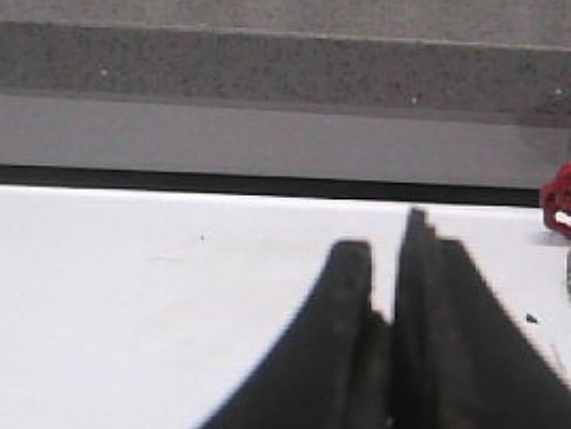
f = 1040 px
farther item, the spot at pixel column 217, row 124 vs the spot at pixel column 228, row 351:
spot at pixel column 217, row 124
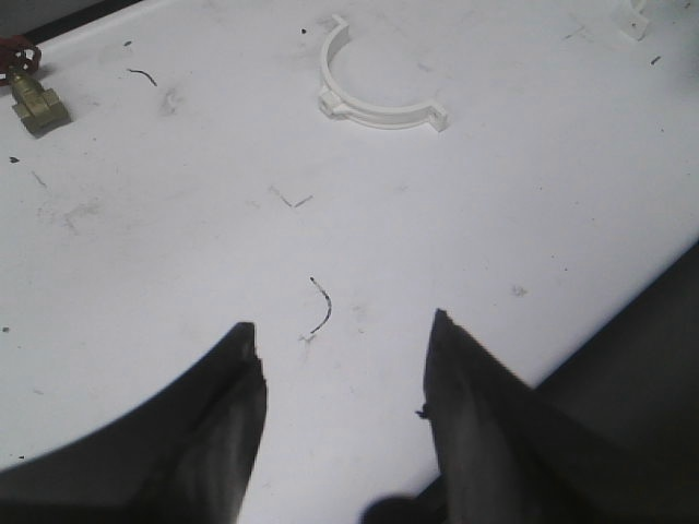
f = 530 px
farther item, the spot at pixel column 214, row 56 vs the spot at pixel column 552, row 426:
spot at pixel column 214, row 56
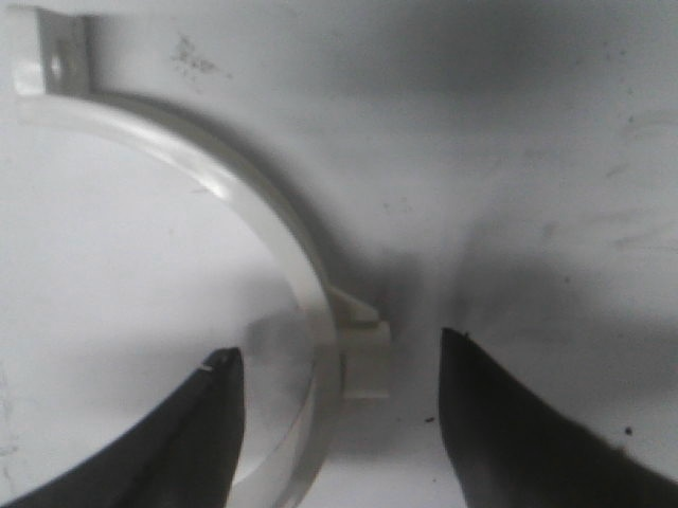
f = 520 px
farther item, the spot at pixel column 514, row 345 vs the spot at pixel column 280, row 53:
spot at pixel column 514, row 345
